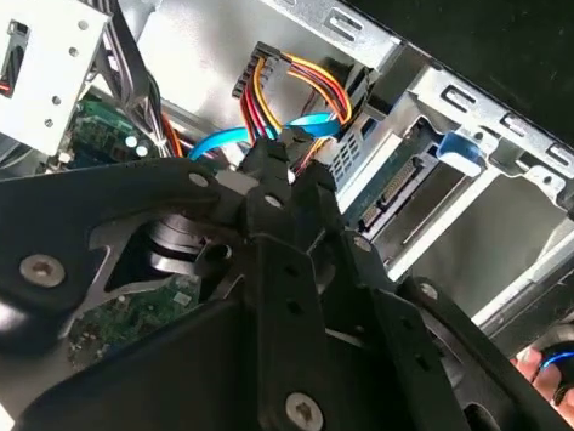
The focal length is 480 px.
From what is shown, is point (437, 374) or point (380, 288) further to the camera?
point (380, 288)

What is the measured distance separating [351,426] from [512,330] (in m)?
0.171

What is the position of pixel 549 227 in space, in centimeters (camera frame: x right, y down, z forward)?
(12.2, 0.6, 23.1)

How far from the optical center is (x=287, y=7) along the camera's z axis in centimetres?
14.7

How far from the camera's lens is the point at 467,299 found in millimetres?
269

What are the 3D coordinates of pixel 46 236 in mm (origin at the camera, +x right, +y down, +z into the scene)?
(-38, 3, 74)

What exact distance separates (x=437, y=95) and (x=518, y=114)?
2.8 centimetres

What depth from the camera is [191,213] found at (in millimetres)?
107

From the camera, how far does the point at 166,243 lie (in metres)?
0.106

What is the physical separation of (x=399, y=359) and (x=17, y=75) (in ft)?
0.525

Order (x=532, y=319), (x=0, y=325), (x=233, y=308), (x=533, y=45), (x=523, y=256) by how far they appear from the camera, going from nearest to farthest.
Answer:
(x=0, y=325) → (x=233, y=308) → (x=533, y=45) → (x=532, y=319) → (x=523, y=256)

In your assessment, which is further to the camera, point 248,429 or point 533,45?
point 533,45

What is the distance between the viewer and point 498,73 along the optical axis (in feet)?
0.506

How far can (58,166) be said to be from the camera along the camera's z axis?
1.056 ft

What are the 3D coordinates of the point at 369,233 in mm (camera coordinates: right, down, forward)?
(36, 8, 214)

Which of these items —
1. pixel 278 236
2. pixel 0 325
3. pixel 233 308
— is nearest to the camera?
pixel 0 325

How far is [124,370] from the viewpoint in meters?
0.065

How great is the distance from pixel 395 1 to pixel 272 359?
11.5cm

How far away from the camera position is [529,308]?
0.212 m

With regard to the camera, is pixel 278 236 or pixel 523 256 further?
pixel 523 256

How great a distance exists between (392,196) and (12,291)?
16.5 cm

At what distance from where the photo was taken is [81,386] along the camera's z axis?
6.0 centimetres

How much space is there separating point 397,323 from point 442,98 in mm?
97
